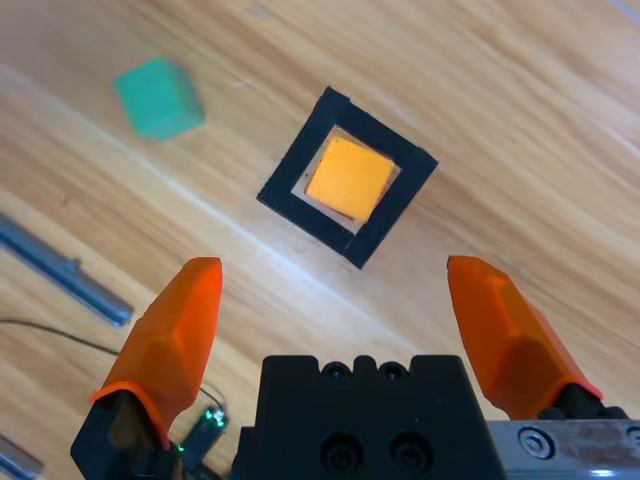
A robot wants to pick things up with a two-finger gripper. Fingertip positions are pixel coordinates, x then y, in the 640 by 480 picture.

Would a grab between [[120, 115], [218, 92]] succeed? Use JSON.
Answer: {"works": true}

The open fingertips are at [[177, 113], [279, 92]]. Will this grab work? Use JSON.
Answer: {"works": false, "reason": "finger_hits_object"}

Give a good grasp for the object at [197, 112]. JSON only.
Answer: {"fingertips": [[127, 126], [212, 81]]}

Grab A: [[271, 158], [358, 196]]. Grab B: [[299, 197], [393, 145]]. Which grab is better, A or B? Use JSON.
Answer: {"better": "B", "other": "finger_hits_object"}

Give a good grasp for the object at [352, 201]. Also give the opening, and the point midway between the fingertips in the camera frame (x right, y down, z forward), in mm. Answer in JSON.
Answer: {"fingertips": [[307, 159], [393, 202]], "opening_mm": 62, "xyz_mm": [20, -44, 256]}

